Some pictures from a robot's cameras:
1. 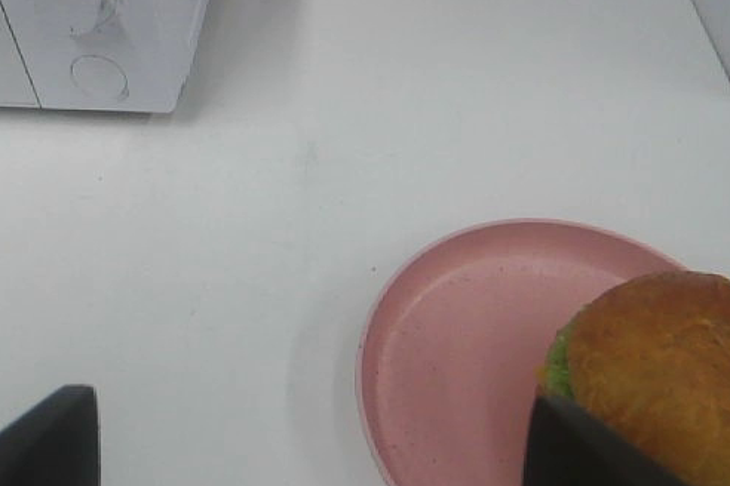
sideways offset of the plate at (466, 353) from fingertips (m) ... 0.084 to the right
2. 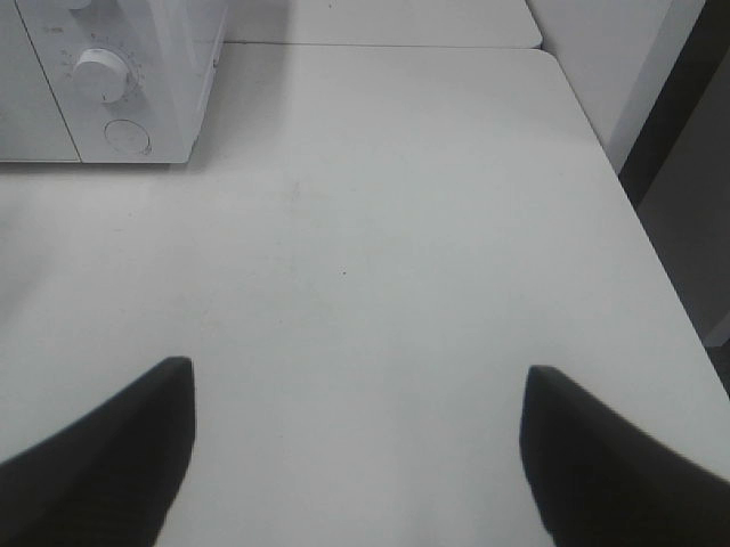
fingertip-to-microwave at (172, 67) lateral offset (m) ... 0.142 to the left
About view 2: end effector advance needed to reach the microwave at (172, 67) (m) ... 0.370
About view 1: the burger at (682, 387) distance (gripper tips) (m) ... 0.207
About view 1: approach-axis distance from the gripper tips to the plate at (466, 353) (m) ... 0.251
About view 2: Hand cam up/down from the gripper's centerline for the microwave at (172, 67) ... up
